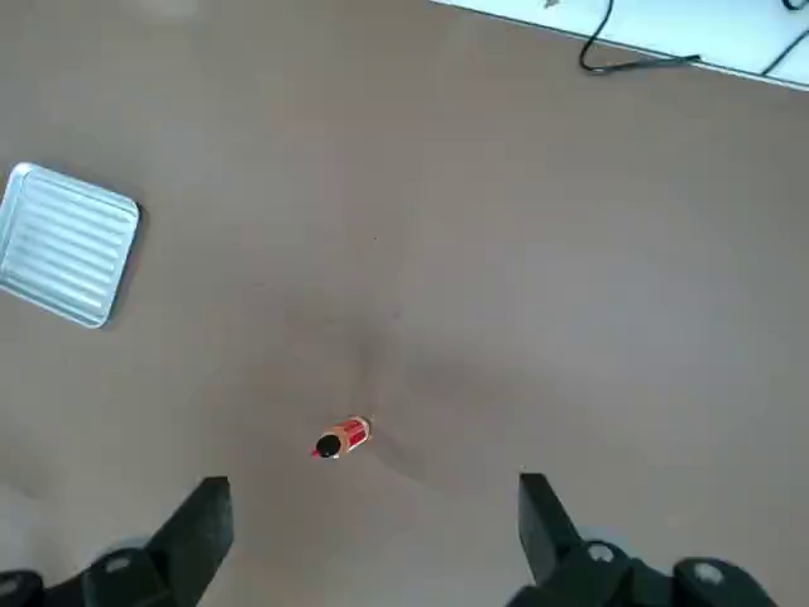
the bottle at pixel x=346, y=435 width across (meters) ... 0.033
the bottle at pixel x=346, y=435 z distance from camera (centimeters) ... 54.3
